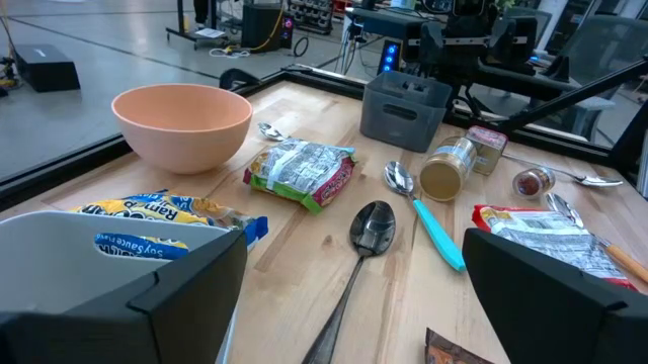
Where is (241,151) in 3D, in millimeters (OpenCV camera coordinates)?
(-120, -47, 460)

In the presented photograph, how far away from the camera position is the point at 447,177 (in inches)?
16.21

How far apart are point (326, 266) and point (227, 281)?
0.220 metres

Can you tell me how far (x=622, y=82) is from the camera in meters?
0.581

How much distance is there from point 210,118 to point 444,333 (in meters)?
0.374

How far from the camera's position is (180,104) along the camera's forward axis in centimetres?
43.0

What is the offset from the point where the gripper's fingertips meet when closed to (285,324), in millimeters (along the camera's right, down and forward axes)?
(-42, 87, 139)

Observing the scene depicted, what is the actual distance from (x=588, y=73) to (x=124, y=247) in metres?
2.121

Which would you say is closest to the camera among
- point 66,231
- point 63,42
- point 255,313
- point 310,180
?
point 66,231

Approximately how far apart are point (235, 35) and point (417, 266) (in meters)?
5.102

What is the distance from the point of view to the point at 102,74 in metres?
3.084

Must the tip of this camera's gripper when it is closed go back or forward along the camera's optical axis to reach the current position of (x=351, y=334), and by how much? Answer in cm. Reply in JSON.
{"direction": "forward", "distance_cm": 14.0}

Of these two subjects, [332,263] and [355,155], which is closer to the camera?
[332,263]

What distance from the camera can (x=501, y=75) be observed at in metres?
1.006

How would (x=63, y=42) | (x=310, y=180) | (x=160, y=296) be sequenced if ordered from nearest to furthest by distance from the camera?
(x=160, y=296) < (x=310, y=180) < (x=63, y=42)

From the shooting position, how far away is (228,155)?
0.381m

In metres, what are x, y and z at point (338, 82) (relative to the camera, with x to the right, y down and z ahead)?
(0.029, -0.250, 0.798)

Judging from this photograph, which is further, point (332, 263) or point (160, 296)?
point (332, 263)

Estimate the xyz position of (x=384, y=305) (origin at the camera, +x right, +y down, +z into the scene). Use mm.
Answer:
(49, 102, 277)

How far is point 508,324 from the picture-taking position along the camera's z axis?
0.279 ft

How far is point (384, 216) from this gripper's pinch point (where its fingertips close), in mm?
243

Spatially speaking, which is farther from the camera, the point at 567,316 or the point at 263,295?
the point at 263,295

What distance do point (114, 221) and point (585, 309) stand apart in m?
0.223

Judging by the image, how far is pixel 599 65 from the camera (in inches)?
63.33

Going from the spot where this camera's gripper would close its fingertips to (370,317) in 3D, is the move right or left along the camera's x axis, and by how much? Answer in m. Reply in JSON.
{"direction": "right", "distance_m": 0.025}

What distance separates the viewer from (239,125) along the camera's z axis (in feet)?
1.177

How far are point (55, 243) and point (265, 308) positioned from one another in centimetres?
14.5
